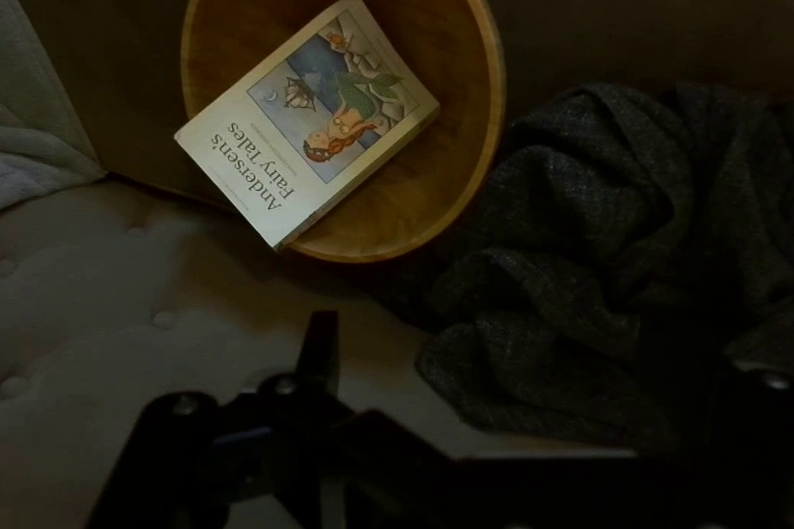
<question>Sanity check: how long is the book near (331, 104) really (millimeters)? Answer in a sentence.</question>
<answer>Based on the photo, the length of the book near (331, 104) is estimated at 187 mm.</answer>
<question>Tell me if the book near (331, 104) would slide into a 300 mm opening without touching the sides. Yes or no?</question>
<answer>Yes.</answer>
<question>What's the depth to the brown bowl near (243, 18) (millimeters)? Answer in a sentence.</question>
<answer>The camera sees the brown bowl near (243, 18) at a depth of 477 mm.</answer>
